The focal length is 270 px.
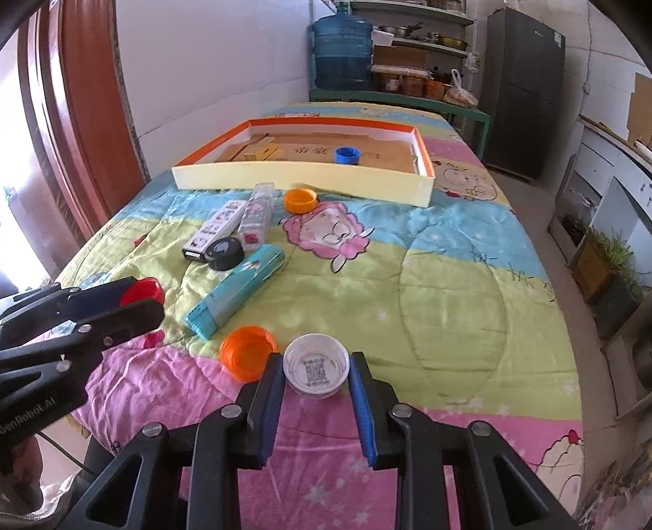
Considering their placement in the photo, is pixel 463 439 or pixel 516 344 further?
pixel 516 344

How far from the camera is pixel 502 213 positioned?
0.256 metres

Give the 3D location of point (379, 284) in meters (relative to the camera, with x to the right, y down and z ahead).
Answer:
(0.036, 0.013, 0.175)

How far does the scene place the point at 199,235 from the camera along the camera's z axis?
0.677 feet

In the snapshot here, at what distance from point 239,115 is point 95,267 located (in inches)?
19.66

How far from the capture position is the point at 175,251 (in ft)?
0.675

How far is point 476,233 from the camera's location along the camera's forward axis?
225 mm

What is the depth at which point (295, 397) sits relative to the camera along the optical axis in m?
0.120

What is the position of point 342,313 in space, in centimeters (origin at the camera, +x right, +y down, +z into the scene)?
(1.0, 2.9, 15.8)

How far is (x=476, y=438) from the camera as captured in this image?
0.191 ft

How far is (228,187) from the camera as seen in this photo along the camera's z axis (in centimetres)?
28.4

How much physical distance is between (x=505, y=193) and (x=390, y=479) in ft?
6.387

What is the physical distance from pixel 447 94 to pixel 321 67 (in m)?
0.579

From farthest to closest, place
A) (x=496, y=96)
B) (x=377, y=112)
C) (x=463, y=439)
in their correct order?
(x=496, y=96)
(x=377, y=112)
(x=463, y=439)

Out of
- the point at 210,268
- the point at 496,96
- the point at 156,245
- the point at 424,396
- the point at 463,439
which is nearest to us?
the point at 463,439

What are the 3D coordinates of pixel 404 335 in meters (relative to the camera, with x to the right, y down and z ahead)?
(0.046, 0.041, 0.147)

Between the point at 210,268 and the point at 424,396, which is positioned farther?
the point at 210,268

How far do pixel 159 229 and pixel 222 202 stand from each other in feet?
0.235

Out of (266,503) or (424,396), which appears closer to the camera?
(266,503)

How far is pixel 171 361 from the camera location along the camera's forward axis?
13.2cm

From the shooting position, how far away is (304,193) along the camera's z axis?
0.830ft

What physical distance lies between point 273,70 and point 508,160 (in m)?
1.968

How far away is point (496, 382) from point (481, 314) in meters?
0.050
